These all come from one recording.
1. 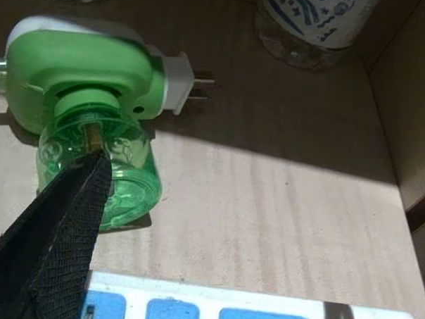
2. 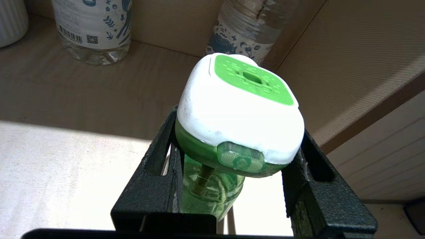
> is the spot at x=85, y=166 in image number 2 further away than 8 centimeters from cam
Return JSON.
{"result": true}
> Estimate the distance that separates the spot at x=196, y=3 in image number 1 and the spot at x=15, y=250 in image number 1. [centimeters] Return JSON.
{"result_cm": 27.9}
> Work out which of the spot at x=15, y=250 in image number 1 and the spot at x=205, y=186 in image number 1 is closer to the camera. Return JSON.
{"result": "spot at x=15, y=250 in image number 1"}
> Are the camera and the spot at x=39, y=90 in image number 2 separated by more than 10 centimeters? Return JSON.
{"result": true}
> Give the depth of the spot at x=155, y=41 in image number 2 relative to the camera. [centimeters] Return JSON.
{"result_cm": 28.5}
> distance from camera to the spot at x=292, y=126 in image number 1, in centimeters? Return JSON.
{"result_cm": 27.2}
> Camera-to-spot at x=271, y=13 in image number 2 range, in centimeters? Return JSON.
{"result_cm": 20.6}
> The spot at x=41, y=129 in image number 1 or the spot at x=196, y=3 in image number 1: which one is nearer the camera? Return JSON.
{"result": "spot at x=41, y=129 in image number 1"}
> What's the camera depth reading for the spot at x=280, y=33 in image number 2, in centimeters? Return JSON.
{"result_cm": 23.0}
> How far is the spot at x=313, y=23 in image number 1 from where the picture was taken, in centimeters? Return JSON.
{"result_cm": 28.8}
